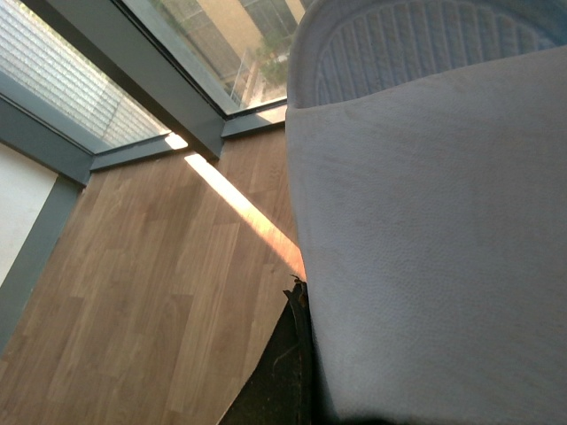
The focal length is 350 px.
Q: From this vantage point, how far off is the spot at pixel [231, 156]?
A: 126.4 cm
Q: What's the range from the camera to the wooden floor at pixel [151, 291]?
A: 113.5 cm
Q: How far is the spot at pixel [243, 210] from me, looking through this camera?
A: 110.5 cm
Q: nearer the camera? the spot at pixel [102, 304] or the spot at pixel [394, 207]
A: The spot at pixel [394, 207]
